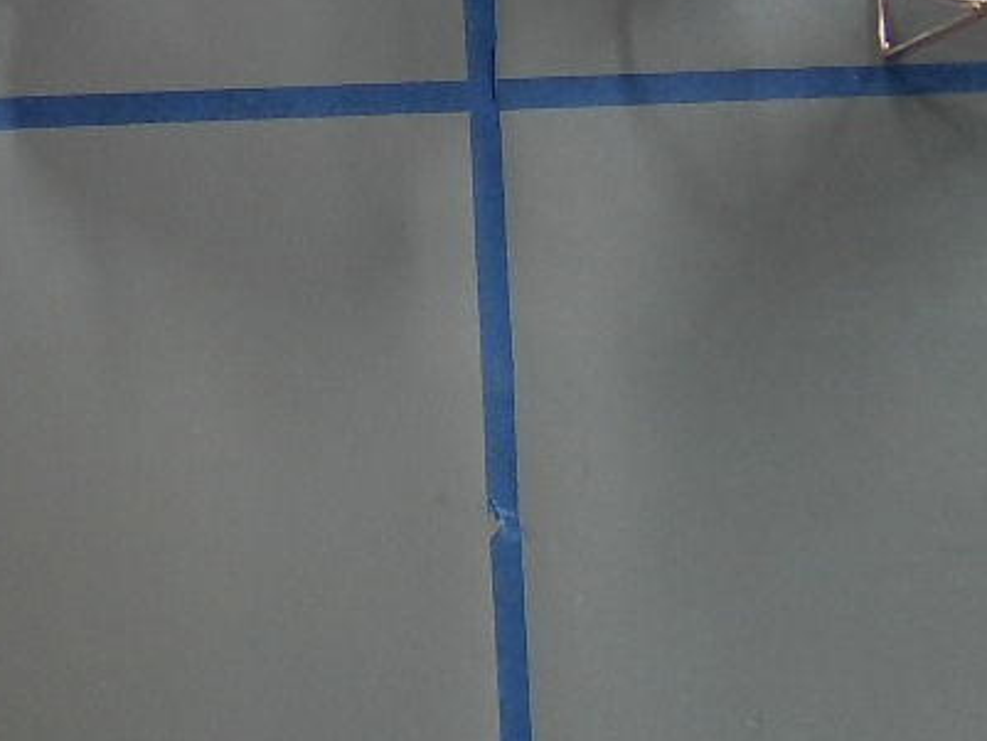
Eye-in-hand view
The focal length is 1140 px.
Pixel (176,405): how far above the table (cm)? 0.0 centimeters
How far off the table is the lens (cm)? 36.1 centimeters
